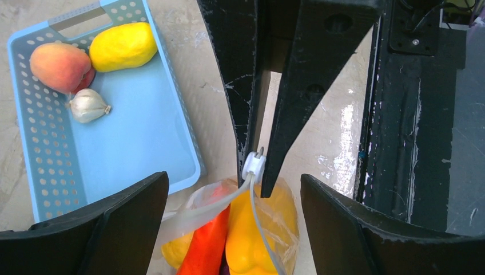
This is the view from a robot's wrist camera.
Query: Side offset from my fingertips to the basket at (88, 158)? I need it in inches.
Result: left by 10
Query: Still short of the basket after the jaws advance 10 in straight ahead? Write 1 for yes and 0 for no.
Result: 0
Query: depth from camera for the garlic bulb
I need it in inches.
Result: 14
